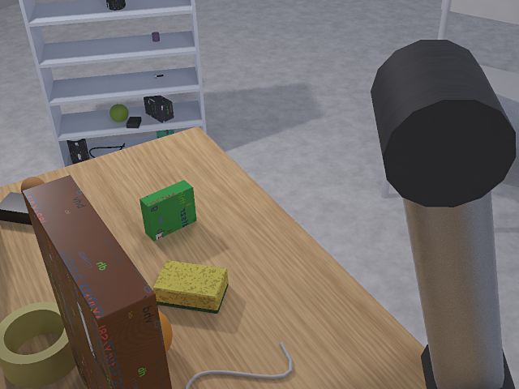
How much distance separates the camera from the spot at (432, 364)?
roughly 62.6 cm
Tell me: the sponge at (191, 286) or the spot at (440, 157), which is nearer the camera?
the spot at (440, 157)
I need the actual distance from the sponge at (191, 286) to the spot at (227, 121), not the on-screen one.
roughly 219.2 cm
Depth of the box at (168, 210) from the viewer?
roughly 100.1 cm
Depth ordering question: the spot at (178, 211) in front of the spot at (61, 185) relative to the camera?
nope
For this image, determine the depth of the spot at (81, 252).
roughly 55.4 cm
